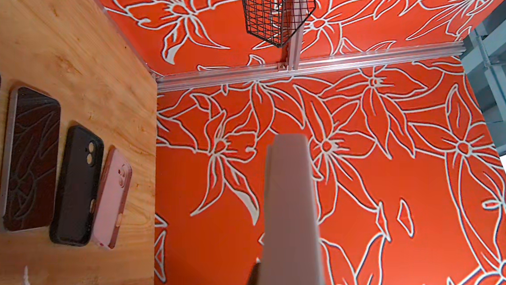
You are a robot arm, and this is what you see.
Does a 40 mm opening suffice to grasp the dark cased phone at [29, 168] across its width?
Nope.
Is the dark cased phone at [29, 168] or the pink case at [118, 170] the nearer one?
Pretty sure it's the dark cased phone.
